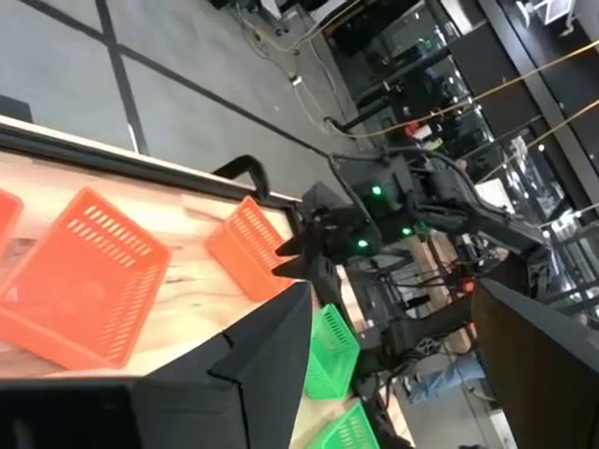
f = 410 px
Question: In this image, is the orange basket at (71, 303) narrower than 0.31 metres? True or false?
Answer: True

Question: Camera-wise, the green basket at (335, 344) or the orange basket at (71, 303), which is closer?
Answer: The orange basket

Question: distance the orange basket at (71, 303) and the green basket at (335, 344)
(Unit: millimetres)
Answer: 481 millimetres

